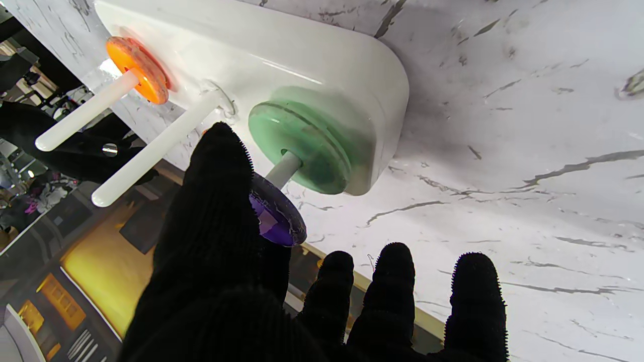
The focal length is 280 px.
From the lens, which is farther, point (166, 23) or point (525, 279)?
point (525, 279)

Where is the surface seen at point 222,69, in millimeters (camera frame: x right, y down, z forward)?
(-46, -62, 141)

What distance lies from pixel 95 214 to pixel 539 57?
4.536 feet

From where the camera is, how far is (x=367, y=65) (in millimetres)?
107

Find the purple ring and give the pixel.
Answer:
(278, 216)

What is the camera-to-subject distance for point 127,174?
0.478 ft

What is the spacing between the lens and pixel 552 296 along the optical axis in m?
0.178

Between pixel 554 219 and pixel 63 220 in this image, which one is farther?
pixel 63 220

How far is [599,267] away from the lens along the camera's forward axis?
136 mm

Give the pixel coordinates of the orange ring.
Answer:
[139, 68]

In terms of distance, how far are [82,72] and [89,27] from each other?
13.24 inches

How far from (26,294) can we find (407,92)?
4.747 ft

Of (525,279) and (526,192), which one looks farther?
(525,279)

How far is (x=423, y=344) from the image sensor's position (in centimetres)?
58.7

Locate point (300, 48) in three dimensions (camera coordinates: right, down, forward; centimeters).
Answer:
(-0.5, -5.9, 11.4)

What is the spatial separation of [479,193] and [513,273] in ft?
0.267

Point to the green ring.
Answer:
[301, 140]

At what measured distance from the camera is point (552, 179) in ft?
0.378

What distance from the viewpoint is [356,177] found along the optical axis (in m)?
0.137

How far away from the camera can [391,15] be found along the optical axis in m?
0.104
